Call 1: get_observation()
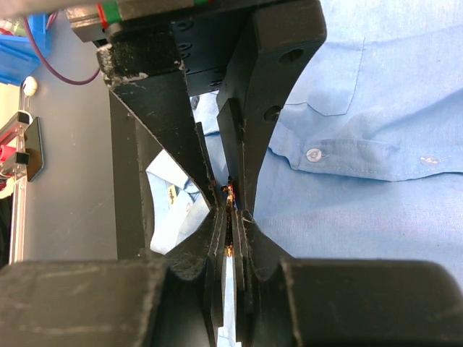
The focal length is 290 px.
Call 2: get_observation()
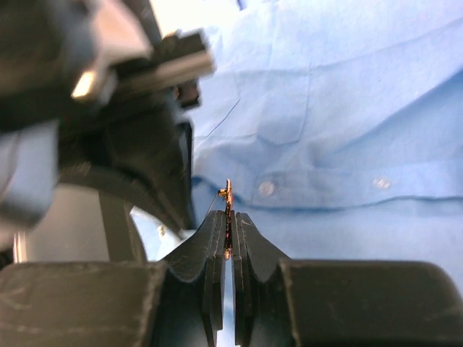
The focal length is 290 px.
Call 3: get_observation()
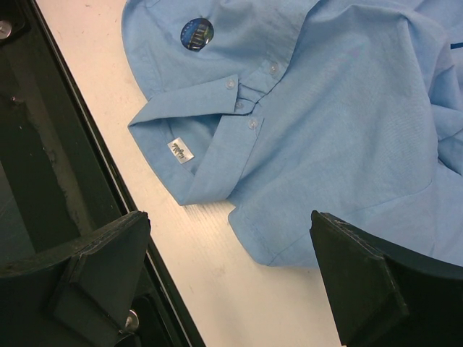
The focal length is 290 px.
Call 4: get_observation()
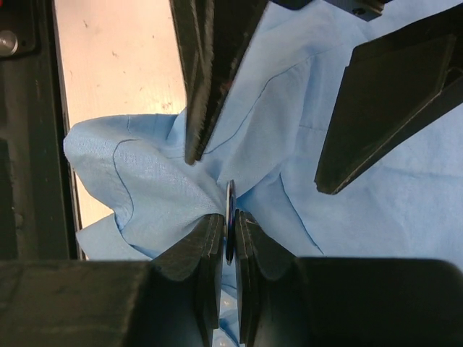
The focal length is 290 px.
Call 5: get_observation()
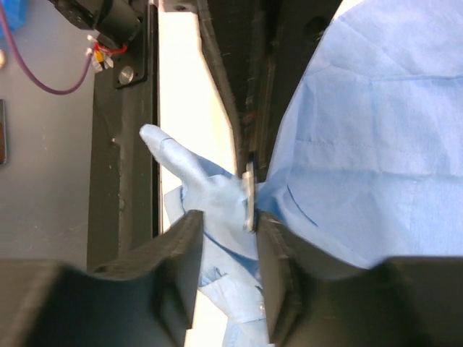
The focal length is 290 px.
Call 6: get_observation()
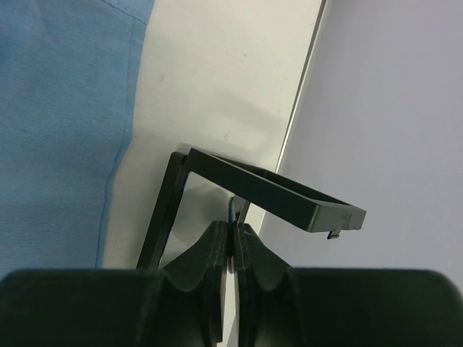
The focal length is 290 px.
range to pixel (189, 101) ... 14.3 cm
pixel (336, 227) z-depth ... 11.4 cm
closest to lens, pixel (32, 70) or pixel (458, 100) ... pixel (32, 70)
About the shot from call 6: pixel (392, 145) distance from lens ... 22.5 cm
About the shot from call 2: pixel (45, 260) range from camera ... 64.5 cm
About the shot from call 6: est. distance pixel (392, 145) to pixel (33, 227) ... 23.9 cm
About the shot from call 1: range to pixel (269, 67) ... 8.7 cm
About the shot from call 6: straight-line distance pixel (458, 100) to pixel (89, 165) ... 24.0 cm
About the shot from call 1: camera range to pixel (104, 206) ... 50.0 cm
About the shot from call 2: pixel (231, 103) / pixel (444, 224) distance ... 23.6 cm
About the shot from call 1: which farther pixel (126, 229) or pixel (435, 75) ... pixel (126, 229)
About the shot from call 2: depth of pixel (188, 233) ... 17.6 cm
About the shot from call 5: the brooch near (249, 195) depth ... 14.5 cm
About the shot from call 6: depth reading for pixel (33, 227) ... 10.3 cm
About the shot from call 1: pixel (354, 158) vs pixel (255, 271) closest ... pixel (255, 271)
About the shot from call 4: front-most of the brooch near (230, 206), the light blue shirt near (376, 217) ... the brooch
